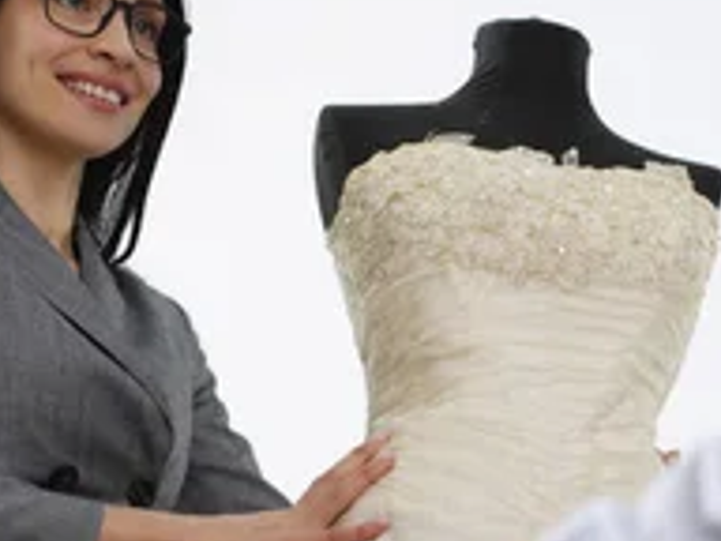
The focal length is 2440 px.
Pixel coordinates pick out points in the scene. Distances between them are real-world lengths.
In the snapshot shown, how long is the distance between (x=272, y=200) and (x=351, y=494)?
160 inches

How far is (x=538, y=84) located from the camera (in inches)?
96.1

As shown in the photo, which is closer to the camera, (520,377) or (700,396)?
(520,377)

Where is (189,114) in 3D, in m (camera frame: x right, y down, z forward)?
(-0.43, -0.39, 6.23)

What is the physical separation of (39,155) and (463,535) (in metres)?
0.52

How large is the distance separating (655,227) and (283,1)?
406 centimetres

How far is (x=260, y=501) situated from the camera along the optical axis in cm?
230

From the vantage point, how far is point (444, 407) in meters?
2.15

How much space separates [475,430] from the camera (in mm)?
2124

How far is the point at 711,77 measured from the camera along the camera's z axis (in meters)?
5.95

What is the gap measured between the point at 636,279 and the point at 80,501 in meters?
0.62

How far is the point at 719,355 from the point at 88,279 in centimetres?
363

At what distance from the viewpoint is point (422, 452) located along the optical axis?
2.11 m

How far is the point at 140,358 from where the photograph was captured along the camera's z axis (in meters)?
2.12

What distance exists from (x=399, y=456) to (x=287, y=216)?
3.99 m

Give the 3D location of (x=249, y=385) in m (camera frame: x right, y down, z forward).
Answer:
(-0.26, 0.27, 5.85)

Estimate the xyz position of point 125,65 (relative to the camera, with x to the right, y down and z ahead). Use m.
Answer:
(-0.21, -0.18, 2.20)

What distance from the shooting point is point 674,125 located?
5911mm

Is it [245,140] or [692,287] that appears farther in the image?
[245,140]

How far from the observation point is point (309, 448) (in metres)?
5.79

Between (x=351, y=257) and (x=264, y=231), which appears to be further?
(x=264, y=231)
